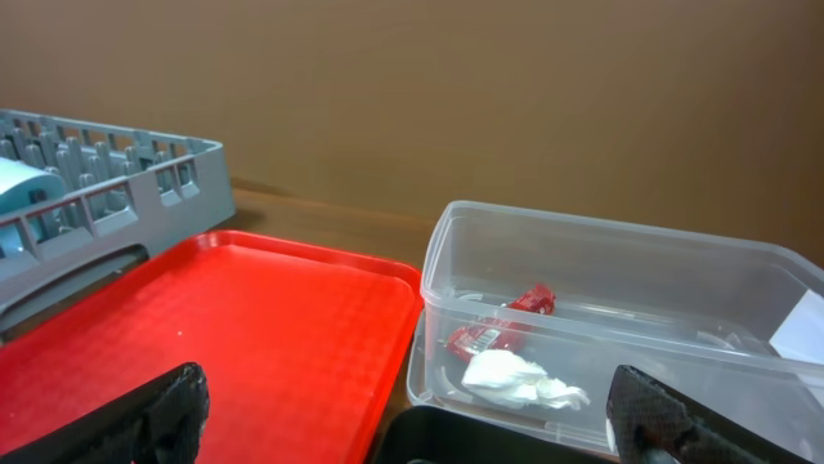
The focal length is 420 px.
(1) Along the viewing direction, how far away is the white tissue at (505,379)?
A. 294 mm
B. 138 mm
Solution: A. 294 mm
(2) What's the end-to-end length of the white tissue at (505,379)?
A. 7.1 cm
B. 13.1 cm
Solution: A. 7.1 cm
